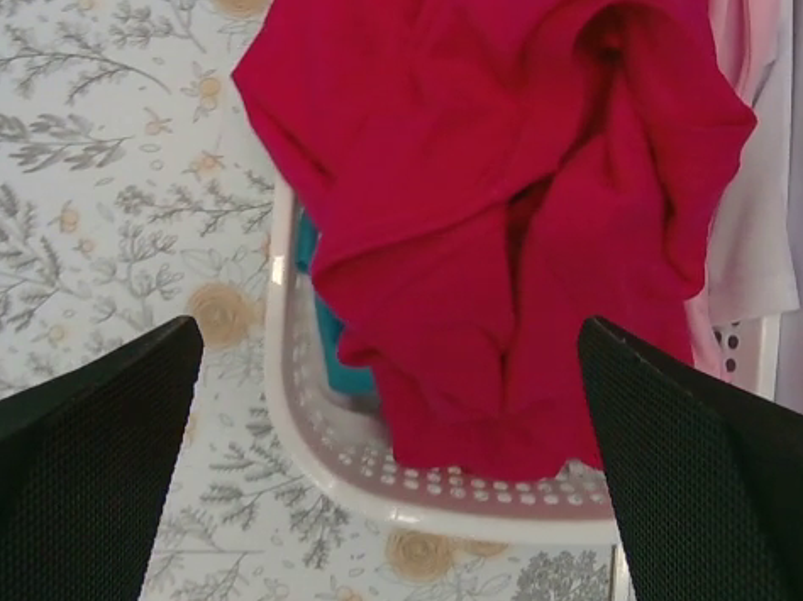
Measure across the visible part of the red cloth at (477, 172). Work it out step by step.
Real size ≈ 16.4 cm
Edge pixels: (321, 232), (724, 78)
Size in the image = √((724 − 321)² + (232 − 78)²) = 431 px
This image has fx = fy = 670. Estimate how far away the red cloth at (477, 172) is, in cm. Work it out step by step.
Distance = focal length × real size / size in the image = 670 × 16.4 / 431 = 25.5 cm
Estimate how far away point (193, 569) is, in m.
0.388
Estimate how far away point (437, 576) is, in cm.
39.1
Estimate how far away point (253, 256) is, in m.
0.400
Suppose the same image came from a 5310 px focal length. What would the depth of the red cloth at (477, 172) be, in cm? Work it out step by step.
Distance = focal length × real size / size in the image = 5310 × 16.4 / 431 = 202.1 cm
